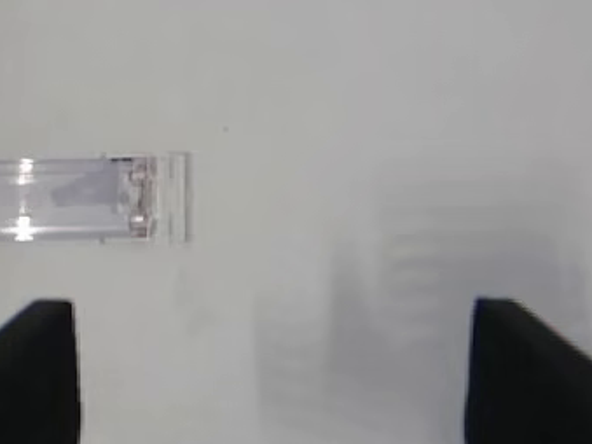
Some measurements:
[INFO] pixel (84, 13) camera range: 370 millimeters
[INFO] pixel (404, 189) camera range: 371 millimeters
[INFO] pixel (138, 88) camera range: 368 millimeters
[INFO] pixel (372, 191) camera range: 370 millimeters
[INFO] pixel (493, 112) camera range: 376 millimeters
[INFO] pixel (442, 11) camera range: 379 millimeters
